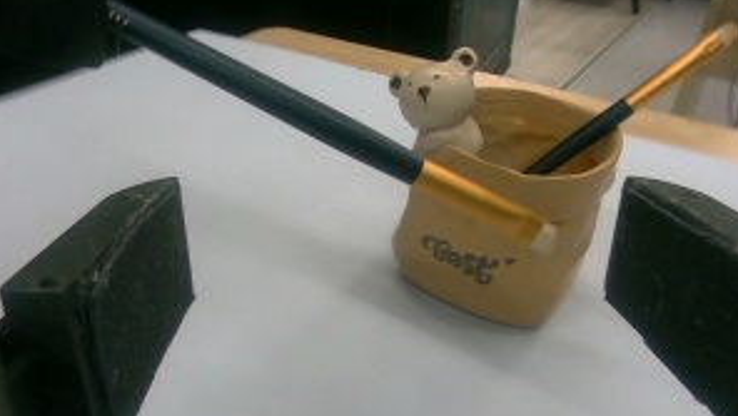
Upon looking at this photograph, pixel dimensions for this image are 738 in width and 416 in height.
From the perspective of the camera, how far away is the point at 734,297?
64 mm

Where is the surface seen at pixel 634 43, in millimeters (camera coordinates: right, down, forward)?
(1253, -776, 2588)

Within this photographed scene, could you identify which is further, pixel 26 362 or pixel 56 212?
pixel 56 212

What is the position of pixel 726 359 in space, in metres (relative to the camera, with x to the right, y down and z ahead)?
(0.043, 0.018, 0.065)

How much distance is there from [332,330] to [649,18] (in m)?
3.270

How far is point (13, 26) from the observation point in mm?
109

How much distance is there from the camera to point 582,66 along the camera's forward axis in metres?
2.366

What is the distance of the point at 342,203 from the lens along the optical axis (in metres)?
0.305

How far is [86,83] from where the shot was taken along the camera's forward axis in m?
0.442

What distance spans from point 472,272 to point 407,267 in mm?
36

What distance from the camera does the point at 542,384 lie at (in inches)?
8.09

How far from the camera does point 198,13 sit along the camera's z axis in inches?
56.71

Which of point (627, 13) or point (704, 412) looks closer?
point (704, 412)

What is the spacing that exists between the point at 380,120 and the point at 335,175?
7.9 cm

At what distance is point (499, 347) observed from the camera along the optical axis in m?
0.221

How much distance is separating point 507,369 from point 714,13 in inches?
56.69

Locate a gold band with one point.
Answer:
(474, 200)
